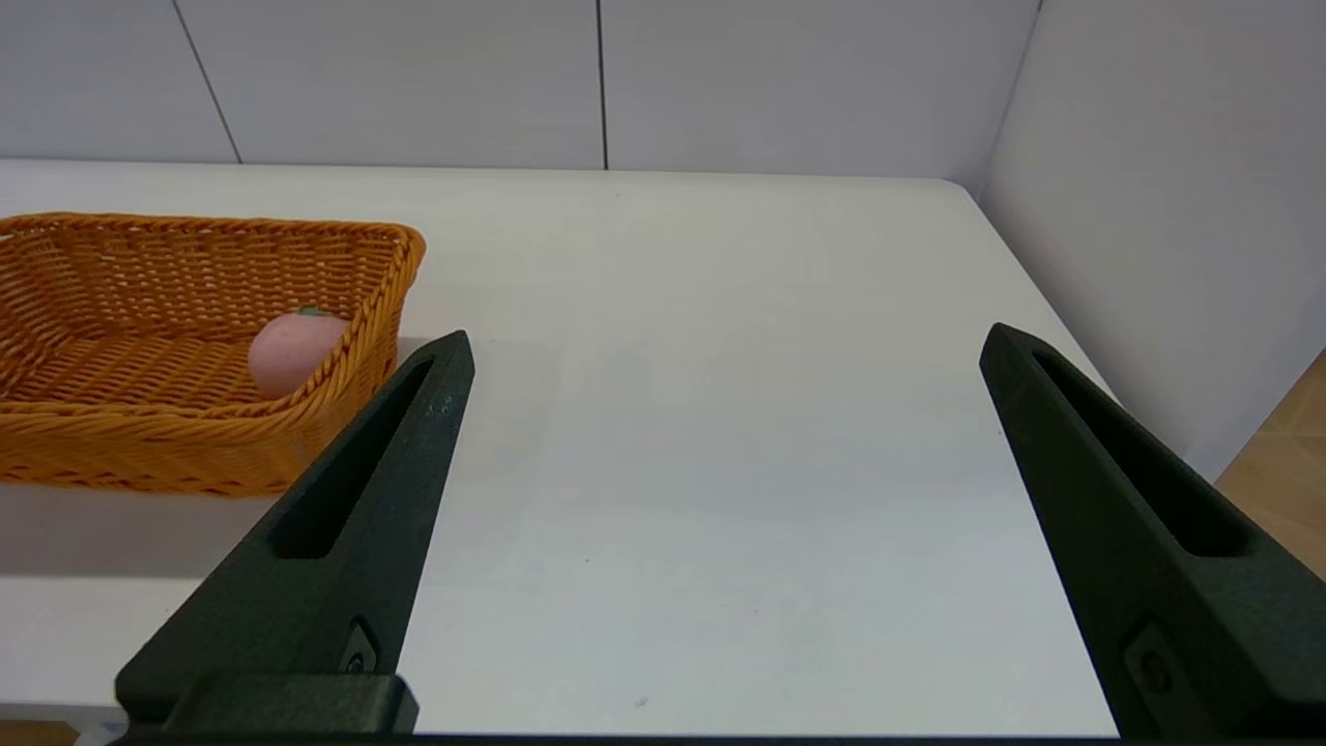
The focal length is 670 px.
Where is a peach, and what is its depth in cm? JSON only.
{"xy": [294, 352], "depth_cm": 36.1}
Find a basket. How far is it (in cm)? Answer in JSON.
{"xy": [207, 456], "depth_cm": 28.4}
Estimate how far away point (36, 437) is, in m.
0.28
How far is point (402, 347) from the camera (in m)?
0.43
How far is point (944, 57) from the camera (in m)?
0.60
